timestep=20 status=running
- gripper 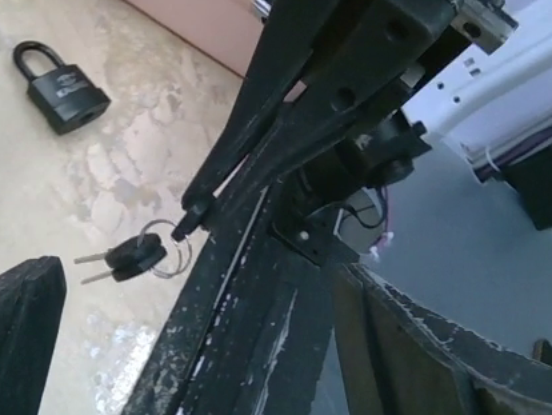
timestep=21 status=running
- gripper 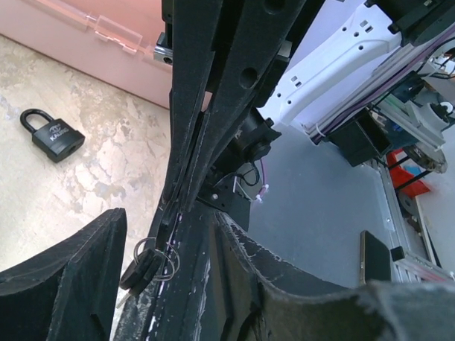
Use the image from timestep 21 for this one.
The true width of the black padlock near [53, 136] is 5 cm.
